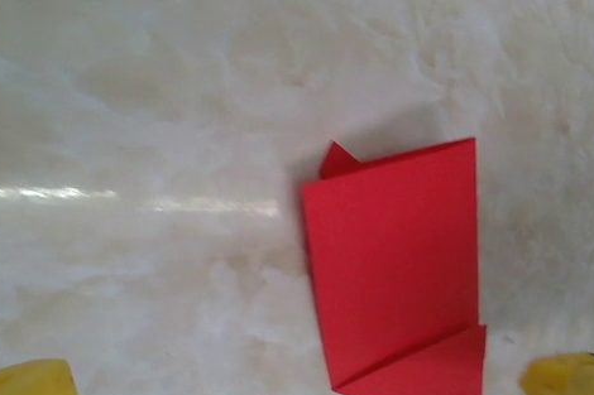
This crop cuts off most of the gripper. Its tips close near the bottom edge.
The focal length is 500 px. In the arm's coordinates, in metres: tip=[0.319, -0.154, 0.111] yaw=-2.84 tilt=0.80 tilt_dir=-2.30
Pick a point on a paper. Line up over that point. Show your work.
Paper: at (401, 278)
Spot straight below the gripper: (128, 289)
Gap right in the image ≈ 0.121 m
Gap up in the image ≈ -0.011 m, after correcting for the viewing angle (in raw pixels, the point is above the landing spot)
Image right, in the arm's axes = (cos(yaw), sin(yaw)) = (cos(-2.84), sin(-2.84)) = (-0.955, -0.297)
Image up, in the arm's axes = (-sin(yaw), cos(yaw)) = (0.297, -0.955)
Move = gap right × image right + gap up × image up = 0.121 × (-0.955, -0.297) + (-0.011) × (0.297, -0.955) = (-0.119, -0.025) m
Target = tip + move = (0.319, -0.154) + (-0.119, -0.025) = (0.200, -0.179) m
Length of the move = √((-0.119)² + (-0.025)²) = 0.122 m
Lined up before the move (within 0.02 m)? 0.122 ≥ 0.02, so no
